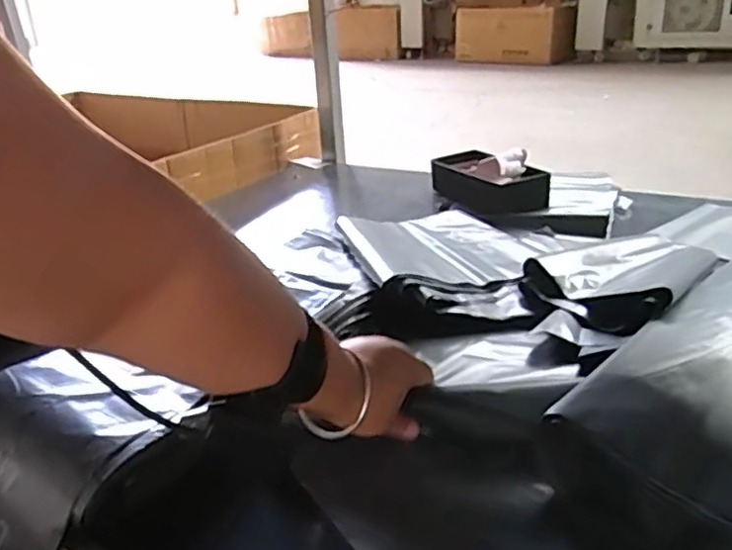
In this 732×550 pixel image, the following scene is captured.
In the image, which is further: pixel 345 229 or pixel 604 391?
pixel 345 229

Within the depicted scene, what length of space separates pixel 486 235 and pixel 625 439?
523 millimetres

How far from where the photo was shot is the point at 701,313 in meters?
0.606

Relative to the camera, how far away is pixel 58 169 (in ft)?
0.767

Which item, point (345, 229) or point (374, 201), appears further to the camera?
point (374, 201)

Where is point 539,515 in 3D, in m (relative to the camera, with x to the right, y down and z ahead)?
(0.126, 0.174, 0.468)

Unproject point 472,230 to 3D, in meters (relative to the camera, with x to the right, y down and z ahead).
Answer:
(0.159, -0.065, 0.962)

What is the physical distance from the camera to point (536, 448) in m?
0.516

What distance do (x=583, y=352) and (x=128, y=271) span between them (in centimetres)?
49.6

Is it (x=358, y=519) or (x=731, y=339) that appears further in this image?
(x=731, y=339)

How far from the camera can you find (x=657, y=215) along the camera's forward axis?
1.043m

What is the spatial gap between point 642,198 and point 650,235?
0.217 metres

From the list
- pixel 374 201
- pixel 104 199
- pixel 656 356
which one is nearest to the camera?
pixel 104 199

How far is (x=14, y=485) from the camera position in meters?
0.528

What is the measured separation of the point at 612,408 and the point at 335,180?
99.0cm

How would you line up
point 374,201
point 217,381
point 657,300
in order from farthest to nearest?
point 374,201 > point 657,300 > point 217,381

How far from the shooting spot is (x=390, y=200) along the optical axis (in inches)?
48.96

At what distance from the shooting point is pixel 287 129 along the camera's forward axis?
4.820 feet

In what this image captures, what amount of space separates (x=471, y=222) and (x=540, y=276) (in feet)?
0.865

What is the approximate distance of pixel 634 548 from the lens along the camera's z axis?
425mm

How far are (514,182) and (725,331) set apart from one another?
0.517 metres

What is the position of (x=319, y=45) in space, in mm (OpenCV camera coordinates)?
(-103, -509, 1437)

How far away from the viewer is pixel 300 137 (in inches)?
60.43
